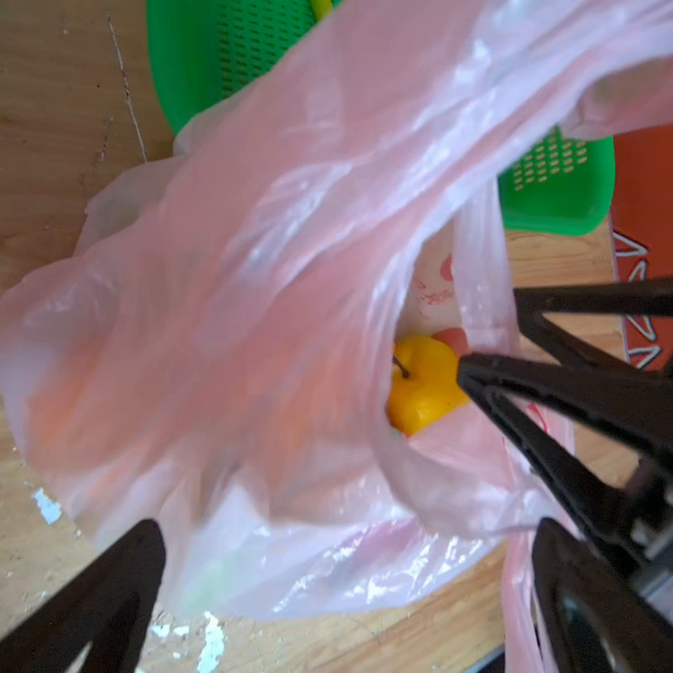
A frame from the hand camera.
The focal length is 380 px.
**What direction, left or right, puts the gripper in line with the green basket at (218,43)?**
left

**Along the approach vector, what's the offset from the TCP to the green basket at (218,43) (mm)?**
280 millimetres

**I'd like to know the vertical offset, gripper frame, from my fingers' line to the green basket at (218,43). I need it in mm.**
up 138 millimetres

